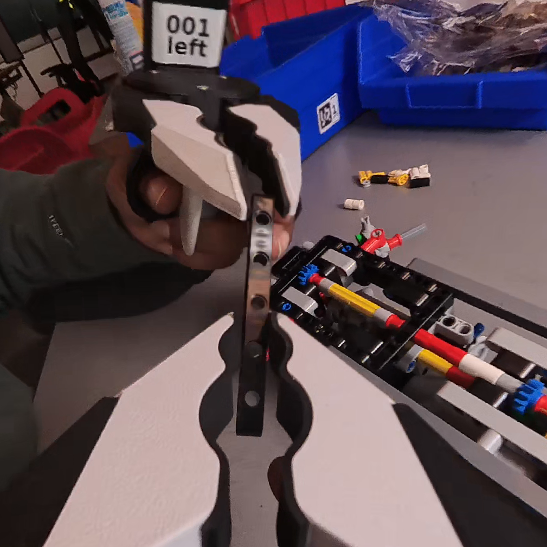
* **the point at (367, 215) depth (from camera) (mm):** 402
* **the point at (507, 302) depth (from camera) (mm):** 193
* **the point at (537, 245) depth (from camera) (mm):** 306
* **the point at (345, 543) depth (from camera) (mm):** 59
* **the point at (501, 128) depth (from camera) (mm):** 461
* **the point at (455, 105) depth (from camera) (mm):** 463
